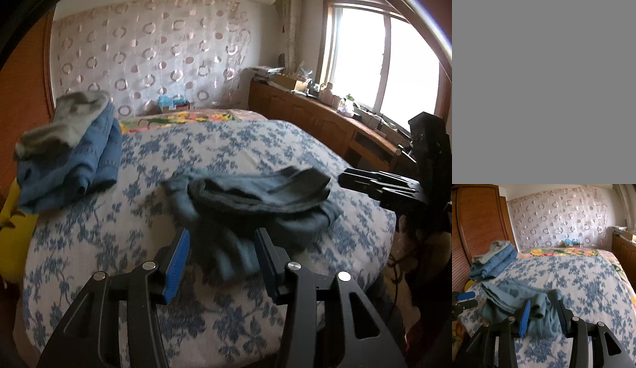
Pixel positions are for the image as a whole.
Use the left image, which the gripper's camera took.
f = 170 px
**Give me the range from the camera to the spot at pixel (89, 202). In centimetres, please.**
around 20.5 centimeters

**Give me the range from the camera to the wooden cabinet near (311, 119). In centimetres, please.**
around 134.6 centimeters

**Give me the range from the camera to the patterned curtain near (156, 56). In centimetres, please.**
around 131.2 centimeters

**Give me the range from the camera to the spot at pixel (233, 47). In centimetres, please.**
around 150.7 centimeters

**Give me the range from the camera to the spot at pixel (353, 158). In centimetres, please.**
around 118.9 centimeters

